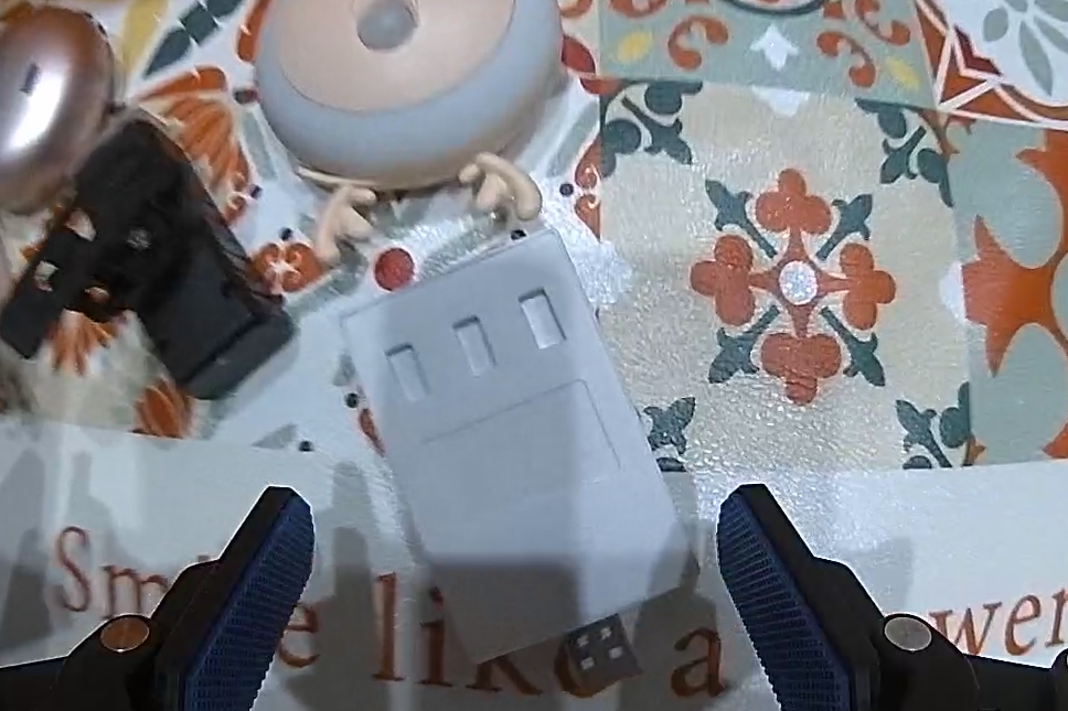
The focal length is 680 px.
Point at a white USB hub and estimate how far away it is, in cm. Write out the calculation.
Location: (522, 423)
Edge pixels: (443, 275), (587, 623)
Size in pixels = √((587 - 443)² + (623 - 275)²) = 377 px
Physical size ≈ 7.4 cm
Depth = focal length · physical size / size in pixels = 680 · 7.4 / 377 = 13.3 cm
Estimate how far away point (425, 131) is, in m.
0.131
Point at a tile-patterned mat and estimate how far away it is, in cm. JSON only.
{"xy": [1002, 27], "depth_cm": 15.5}
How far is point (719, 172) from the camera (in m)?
0.151
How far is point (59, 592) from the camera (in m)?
0.144
